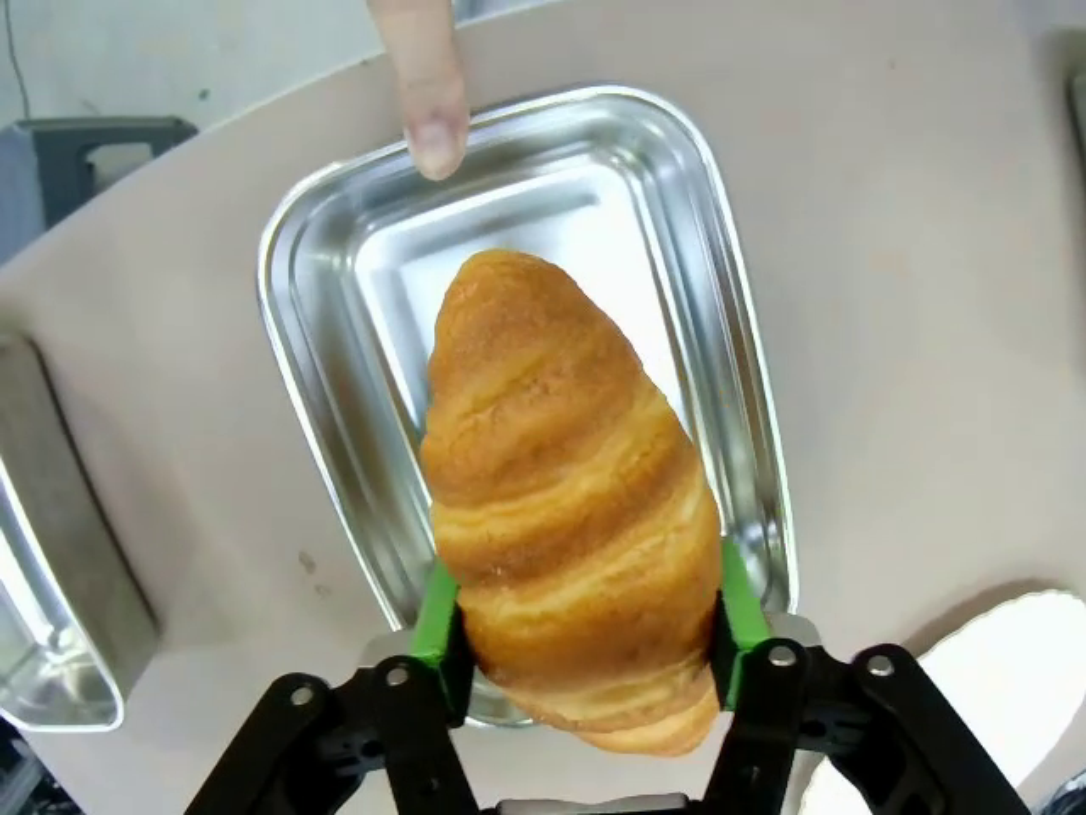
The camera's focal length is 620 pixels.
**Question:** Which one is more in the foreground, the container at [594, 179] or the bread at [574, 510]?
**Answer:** The bread

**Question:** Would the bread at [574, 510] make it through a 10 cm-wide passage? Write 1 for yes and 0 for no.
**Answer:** 1

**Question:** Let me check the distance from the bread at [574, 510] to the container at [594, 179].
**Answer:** Approximately 0.128 m

